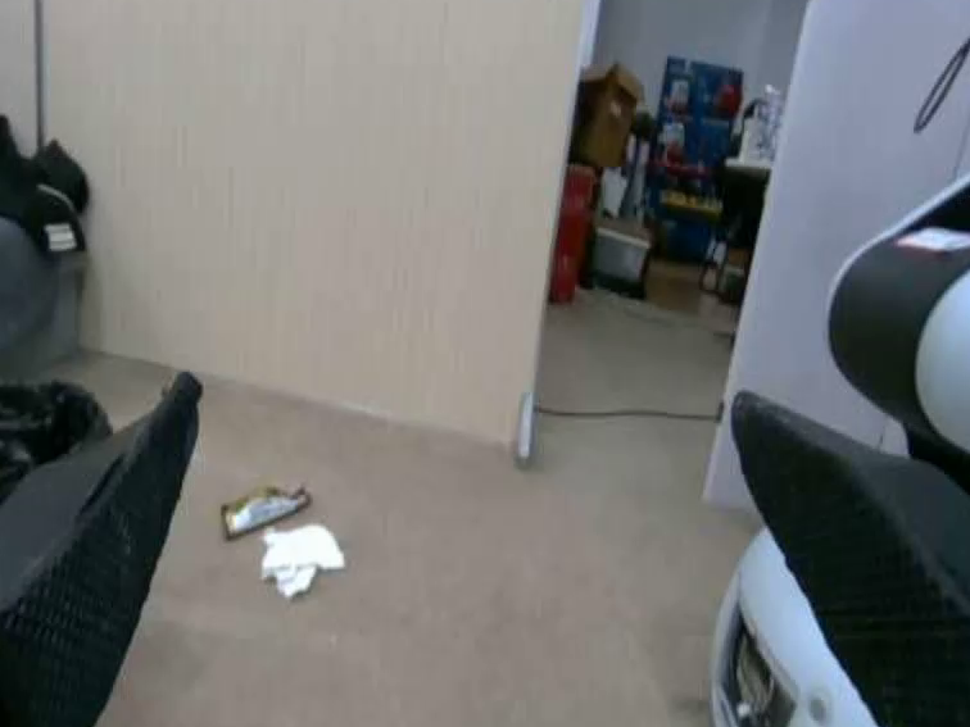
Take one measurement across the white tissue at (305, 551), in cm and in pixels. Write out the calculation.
True size ≈ 14.3 cm
Opposite edges: (261, 573), (334, 537)
Apparent size = √((334 - 261)² + (573 - 537)²) = 81 px
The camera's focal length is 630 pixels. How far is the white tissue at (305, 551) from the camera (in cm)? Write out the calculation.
Depth = focal length × true size / apparent size = 630 × 14.3 / 81 = 111.2 cm
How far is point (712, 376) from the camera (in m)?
2.698
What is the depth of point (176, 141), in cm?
157.0
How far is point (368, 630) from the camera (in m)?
0.933
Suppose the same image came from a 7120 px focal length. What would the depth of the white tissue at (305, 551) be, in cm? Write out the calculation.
Depth = focal length × true size / apparent size = 7120 × 14.3 / 81 = 1257.0 cm
